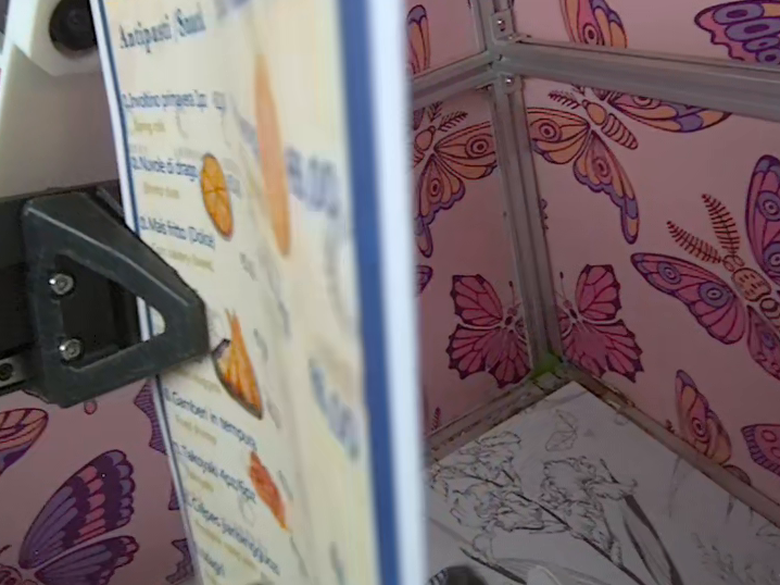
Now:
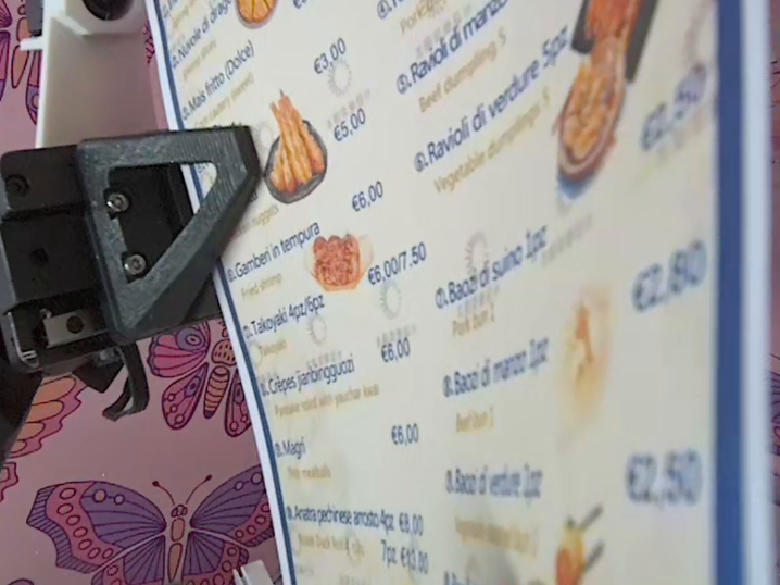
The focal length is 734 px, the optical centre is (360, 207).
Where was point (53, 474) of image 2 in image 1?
hidden
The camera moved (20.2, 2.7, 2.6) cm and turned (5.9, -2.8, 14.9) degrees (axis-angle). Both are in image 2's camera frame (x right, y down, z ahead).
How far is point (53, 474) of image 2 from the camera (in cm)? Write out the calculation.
In image 1: hidden, so can't triangulate
Depth by eye ≈ 75.5 cm
